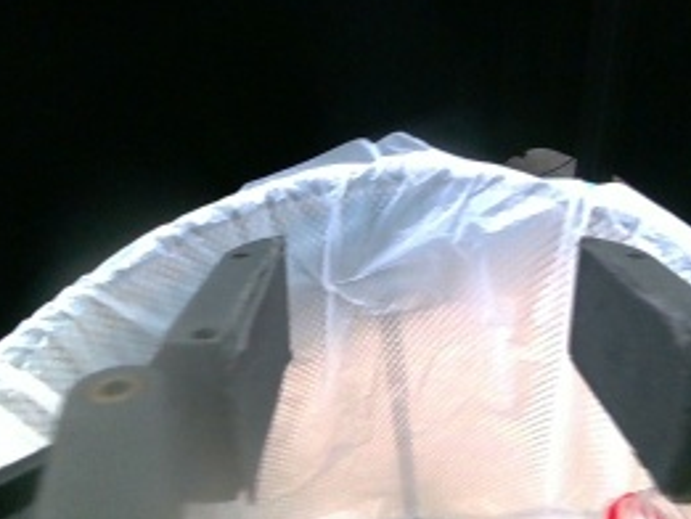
Estimate depth: the spot at [350, 25]. Answer in a sentence.
Answer:
In this image, the depth of the spot at [350, 25] is roughly 4.0 feet.
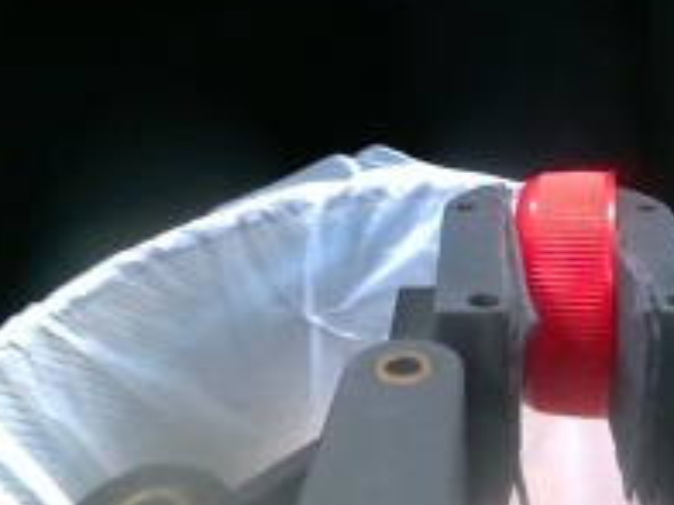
Estimate depth: the spot at [173, 410]. Answer in a sentence.
Answer:
In this image, the depth of the spot at [173, 410] is roughly 1.0 feet.
